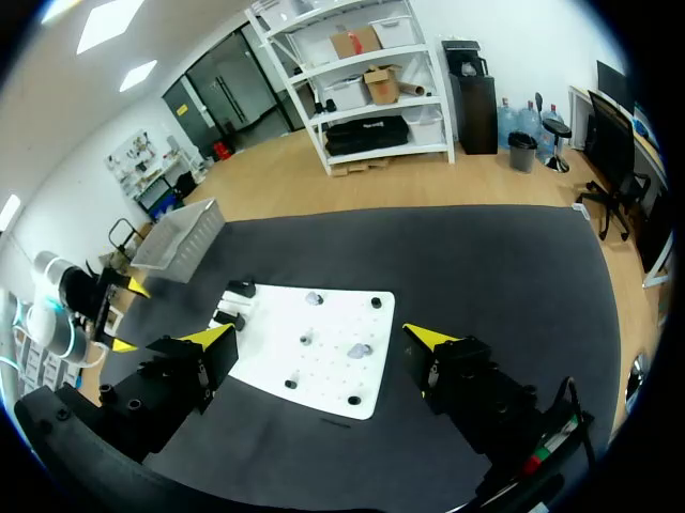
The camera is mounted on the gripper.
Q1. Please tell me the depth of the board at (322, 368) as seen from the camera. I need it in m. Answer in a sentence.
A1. It's about 0.244 m away.

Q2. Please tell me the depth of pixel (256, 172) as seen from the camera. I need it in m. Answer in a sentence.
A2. It's about 2.917 m away.

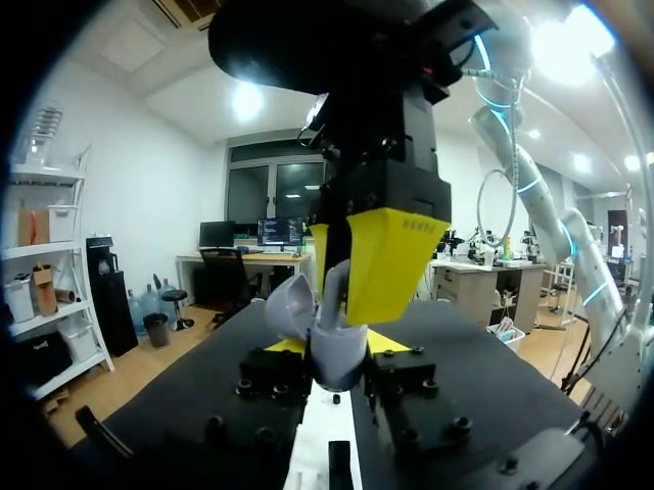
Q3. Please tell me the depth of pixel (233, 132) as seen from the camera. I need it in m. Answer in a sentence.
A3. It's about 2.587 m away.

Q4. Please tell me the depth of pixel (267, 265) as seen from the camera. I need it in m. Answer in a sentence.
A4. It's about 2.364 m away.

